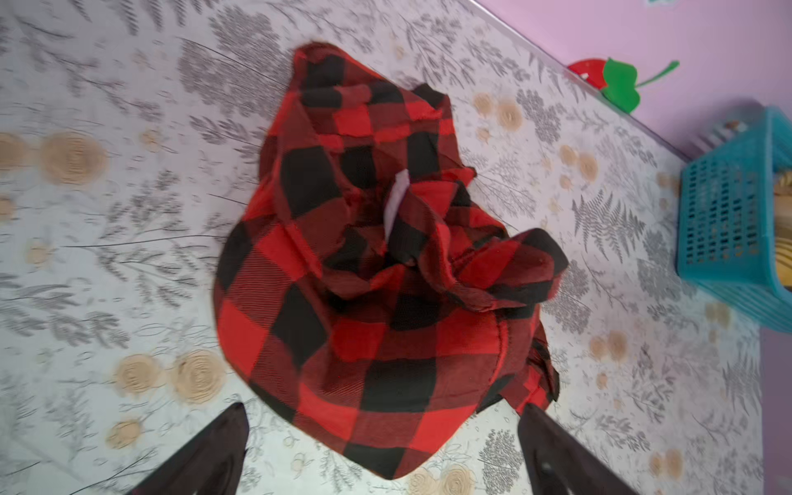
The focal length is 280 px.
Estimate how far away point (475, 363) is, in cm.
17.1
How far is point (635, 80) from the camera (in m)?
0.417
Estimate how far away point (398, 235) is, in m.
0.210
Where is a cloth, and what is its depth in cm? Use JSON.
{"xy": [378, 335], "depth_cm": 20.5}
